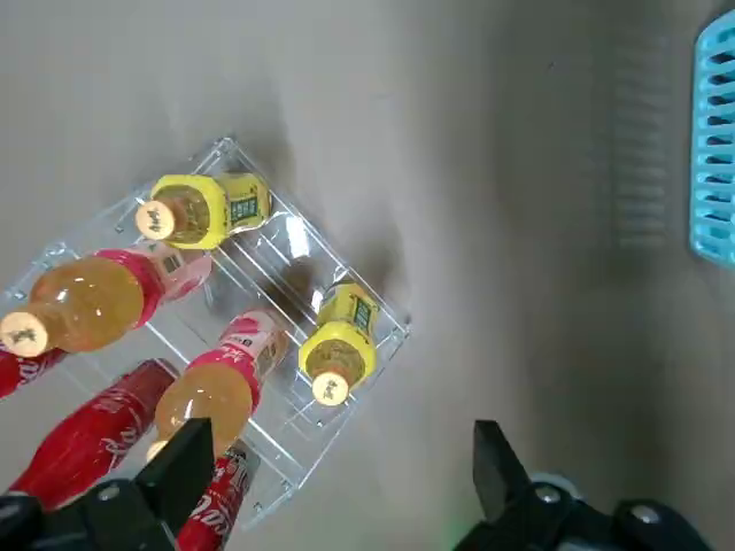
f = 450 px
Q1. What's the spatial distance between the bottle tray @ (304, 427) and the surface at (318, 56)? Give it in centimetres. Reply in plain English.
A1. Close to 46.0 centimeters.

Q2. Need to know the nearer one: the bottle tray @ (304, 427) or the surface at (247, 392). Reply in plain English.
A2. The surface at (247, 392) is closer.

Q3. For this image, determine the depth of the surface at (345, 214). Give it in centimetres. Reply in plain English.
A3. 53.1 centimeters.

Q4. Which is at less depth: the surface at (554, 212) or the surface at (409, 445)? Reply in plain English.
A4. That's the surface at (554, 212).

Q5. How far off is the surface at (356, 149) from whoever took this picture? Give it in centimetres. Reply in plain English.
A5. The camera is 51.2 centimeters from the surface at (356, 149).

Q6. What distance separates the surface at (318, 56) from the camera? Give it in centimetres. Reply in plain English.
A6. The surface at (318, 56) sits about 48.9 centimeters away.

